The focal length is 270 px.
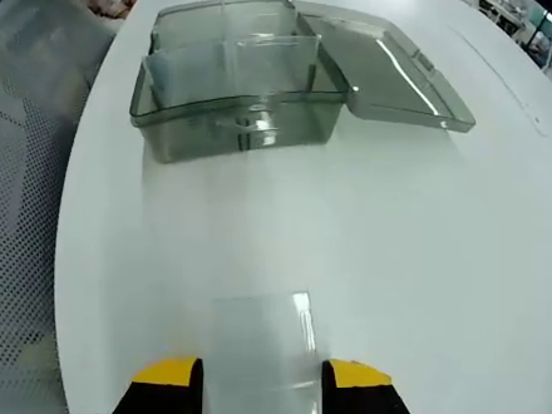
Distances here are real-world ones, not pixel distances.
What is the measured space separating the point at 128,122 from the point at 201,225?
11.0cm

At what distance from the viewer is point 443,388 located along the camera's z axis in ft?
0.346

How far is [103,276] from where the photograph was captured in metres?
0.124

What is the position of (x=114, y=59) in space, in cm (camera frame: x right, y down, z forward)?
(-17.1, -17.0, 22.0)

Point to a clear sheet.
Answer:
[262, 338]

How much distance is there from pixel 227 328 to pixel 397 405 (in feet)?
0.285

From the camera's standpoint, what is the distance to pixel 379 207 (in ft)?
0.500

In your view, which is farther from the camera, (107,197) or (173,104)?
(173,104)

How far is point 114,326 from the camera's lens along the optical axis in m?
0.113

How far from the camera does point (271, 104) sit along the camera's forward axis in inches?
4.93

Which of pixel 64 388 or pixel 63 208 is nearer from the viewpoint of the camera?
pixel 64 388

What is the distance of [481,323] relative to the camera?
0.123 metres

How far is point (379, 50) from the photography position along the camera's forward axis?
193mm

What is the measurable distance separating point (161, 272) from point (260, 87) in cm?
14.0

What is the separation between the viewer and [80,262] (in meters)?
0.126

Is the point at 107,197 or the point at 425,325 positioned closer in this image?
the point at 425,325

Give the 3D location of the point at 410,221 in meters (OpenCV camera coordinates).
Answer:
(0.084, 0.007, 0.150)

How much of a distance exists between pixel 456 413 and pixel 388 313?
0.090 m
